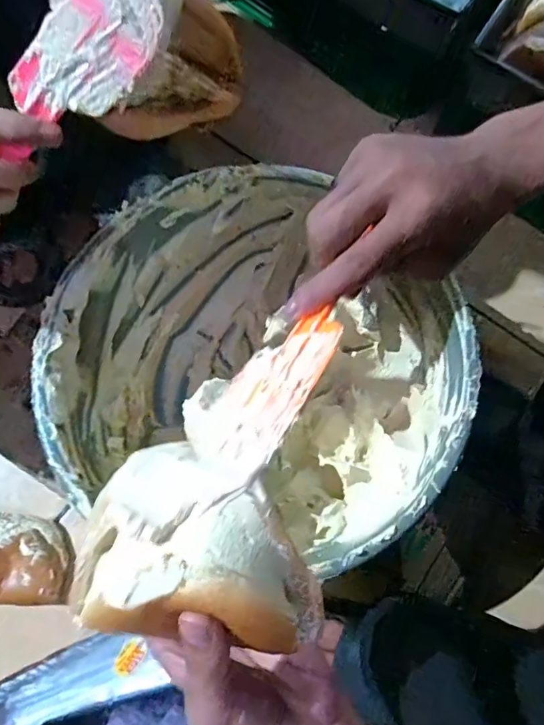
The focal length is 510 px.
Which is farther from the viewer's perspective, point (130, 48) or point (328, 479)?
point (328, 479)

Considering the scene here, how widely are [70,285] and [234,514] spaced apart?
0.364 metres

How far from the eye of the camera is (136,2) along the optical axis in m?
0.293

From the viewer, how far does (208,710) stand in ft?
0.701

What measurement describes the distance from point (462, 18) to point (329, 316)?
467 millimetres

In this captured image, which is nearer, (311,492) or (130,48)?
(130,48)

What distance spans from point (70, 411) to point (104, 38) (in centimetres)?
30.6

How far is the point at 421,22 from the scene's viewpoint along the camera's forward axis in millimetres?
586

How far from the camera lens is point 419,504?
41.2cm

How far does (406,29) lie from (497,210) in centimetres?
40.5

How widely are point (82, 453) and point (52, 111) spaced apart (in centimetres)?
28.3

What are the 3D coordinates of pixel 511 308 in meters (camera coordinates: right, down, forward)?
(0.320, -0.068, 0.661)

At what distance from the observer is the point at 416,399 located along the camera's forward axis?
53.3cm

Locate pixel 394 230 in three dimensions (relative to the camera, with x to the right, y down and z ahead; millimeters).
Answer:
(63, -65, 264)

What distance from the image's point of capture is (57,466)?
0.448m

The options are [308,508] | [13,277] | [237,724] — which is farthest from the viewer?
[13,277]

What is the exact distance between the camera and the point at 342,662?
467 mm

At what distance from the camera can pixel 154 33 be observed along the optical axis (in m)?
0.298

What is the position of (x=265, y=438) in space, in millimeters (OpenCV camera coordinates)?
(-3, 37, 239)

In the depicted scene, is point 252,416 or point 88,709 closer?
point 252,416

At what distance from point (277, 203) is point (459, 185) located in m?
0.298

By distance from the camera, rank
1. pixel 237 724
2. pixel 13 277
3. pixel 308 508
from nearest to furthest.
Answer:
1. pixel 237 724
2. pixel 308 508
3. pixel 13 277

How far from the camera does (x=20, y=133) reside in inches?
12.62
